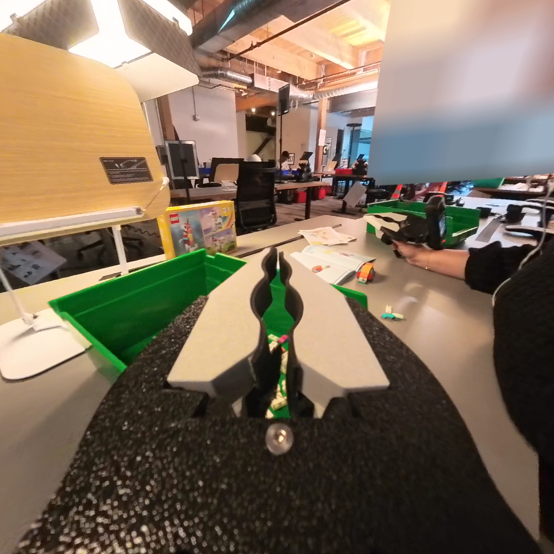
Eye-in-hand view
Work out whether the spot at pixel (187, 142) or the spot at pixel (353, 396) is the more distant one. spot at pixel (187, 142)
Check whether the spot at pixel (55, 381) lies at a greater depth than the spot at pixel (508, 482). yes
What's the additional depth of the spot at pixel (117, 190) compared with the spot at pixel (44, 418) (m)? Digits only. 0.130
What depth does the camera see the spot at pixel (509, 424) at (m)? Digits only. 0.238
